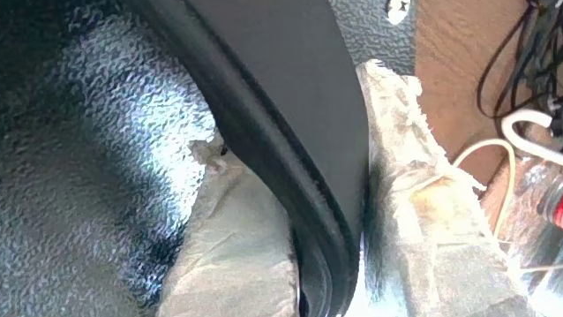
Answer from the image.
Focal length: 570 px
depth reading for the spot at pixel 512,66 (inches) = 25.7
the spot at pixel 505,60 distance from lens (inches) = 25.1
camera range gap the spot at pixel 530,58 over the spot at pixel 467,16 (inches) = 3.6
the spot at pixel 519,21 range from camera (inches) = 24.5
